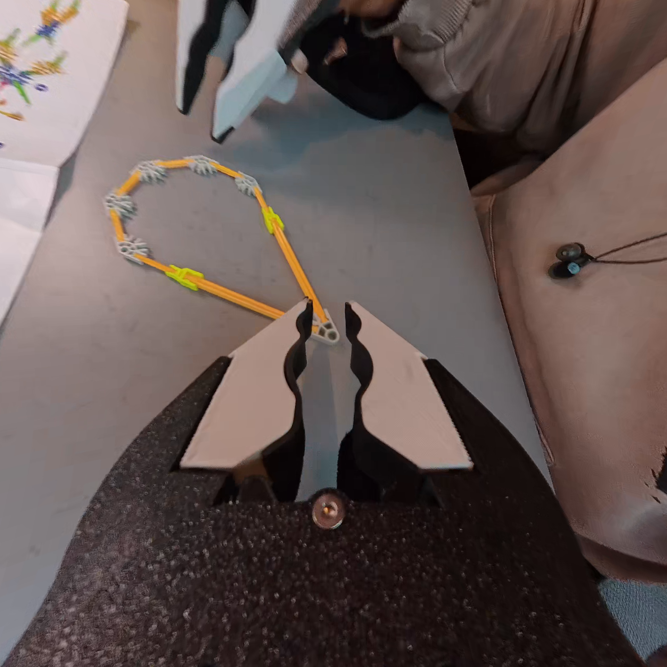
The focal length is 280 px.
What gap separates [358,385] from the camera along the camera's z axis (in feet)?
0.59

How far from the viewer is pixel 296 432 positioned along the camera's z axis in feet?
0.24

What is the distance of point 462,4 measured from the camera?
0.21m

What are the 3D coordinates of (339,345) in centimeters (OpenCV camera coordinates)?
(0.4, 0.8, 18.7)

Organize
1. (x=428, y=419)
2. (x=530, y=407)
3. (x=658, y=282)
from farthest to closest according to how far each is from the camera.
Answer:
(x=530, y=407) > (x=658, y=282) > (x=428, y=419)

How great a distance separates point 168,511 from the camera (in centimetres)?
5.5

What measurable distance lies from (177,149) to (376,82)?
0.20 metres

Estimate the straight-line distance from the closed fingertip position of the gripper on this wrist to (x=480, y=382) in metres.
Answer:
0.13

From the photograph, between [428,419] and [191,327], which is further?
[191,327]

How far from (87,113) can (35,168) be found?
61mm

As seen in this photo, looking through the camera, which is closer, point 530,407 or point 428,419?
point 428,419

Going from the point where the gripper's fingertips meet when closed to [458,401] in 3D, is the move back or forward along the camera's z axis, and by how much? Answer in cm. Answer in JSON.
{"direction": "back", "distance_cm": 7.2}

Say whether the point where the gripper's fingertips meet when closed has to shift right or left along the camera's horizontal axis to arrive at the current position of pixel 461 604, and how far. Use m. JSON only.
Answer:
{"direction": "right", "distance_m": 0.019}

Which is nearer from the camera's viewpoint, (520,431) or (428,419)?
(428,419)

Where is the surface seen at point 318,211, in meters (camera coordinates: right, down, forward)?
(-0.012, -0.097, 0.223)

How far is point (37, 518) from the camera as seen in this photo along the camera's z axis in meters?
0.12

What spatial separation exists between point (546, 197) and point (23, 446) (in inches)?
14.07

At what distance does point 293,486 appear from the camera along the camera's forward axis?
0.491 ft

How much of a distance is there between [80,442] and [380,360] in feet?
0.48

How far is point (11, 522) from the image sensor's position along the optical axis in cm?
11.8

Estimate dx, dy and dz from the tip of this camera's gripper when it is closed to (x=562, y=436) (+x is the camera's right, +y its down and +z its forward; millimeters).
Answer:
(153, 83, 35)

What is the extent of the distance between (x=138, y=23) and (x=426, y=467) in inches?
15.51

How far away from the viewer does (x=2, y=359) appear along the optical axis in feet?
0.45

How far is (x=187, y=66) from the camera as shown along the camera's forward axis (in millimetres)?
178

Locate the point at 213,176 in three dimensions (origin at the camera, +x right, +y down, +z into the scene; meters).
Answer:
(-0.089, -0.117, 0.208)

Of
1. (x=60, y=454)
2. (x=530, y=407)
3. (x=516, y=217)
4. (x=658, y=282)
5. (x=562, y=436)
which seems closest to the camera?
(x=60, y=454)

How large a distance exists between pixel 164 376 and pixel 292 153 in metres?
0.20
